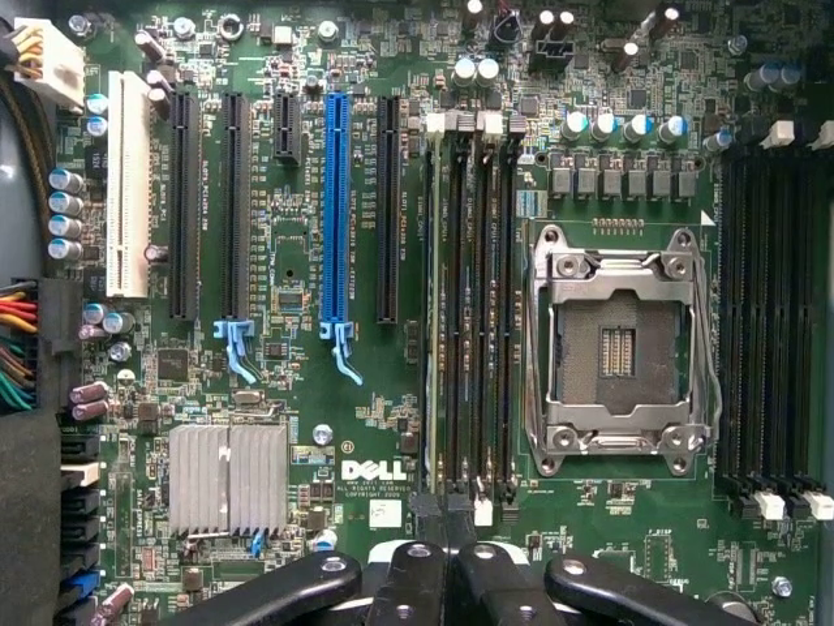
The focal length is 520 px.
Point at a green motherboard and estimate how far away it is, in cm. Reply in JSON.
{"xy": [398, 228], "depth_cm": 21.0}
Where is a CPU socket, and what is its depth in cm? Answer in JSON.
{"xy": [618, 361], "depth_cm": 21.2}
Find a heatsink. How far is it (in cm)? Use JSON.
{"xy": [227, 468], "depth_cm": 20.2}
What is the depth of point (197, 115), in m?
0.206
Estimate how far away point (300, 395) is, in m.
0.211
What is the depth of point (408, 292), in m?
0.211
